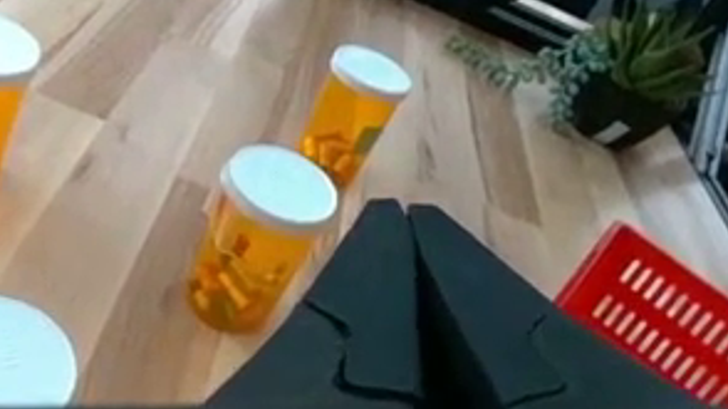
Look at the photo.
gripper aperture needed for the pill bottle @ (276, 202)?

4.2 centimetres

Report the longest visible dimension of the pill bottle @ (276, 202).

7.7 centimetres

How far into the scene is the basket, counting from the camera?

39.1 centimetres

